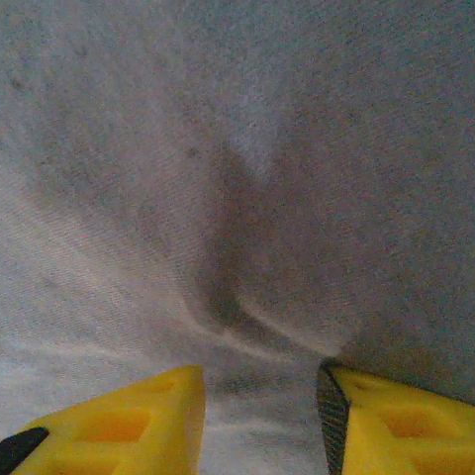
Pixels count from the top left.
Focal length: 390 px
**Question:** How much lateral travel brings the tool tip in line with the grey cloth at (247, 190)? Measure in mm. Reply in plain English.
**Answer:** Maybe 3mm to the left.

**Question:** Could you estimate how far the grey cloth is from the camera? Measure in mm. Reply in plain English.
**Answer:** Its depth is about 73mm.

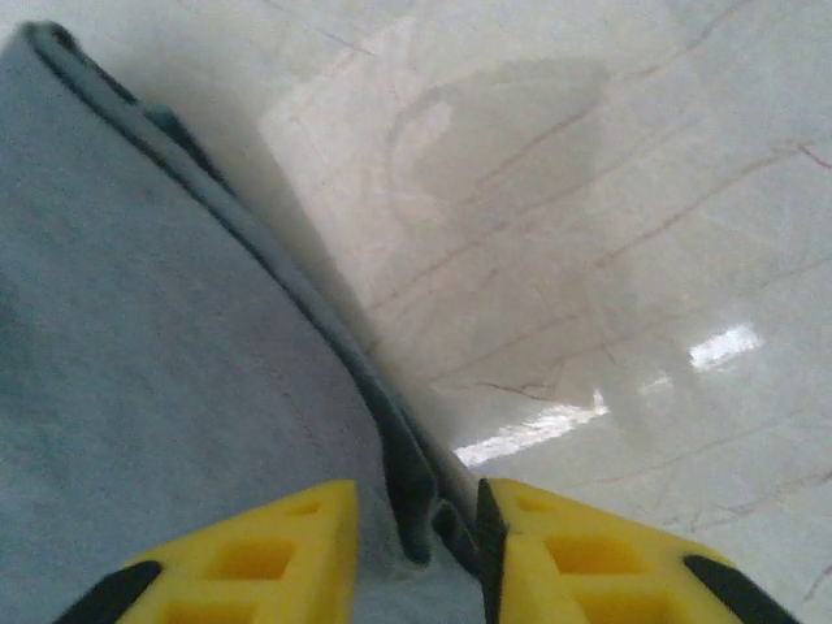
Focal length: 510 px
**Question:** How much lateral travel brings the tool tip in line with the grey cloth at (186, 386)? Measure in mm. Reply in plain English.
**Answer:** Maybe 53mm to the left.

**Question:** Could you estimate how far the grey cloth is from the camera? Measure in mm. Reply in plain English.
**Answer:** Its depth is about 117mm.

